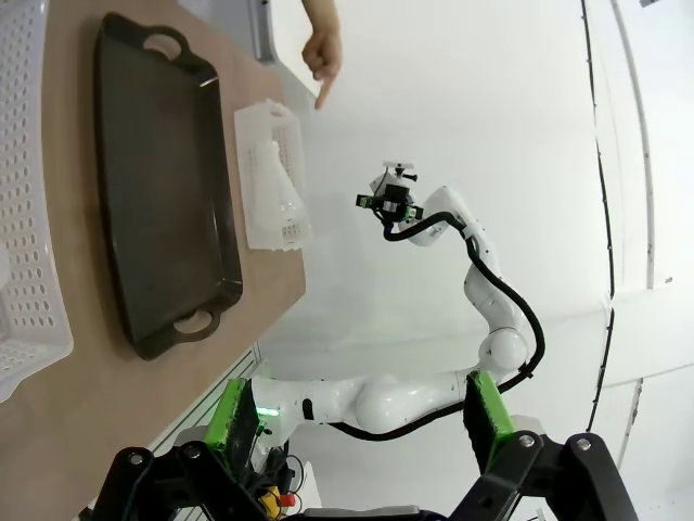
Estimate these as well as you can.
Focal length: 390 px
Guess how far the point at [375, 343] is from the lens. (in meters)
1.8
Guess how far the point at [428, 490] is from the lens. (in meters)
1.9
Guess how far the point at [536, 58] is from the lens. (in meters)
1.4
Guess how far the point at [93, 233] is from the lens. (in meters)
0.3
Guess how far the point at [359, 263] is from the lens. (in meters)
1.7
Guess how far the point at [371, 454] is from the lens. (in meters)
1.9
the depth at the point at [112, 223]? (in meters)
0.4
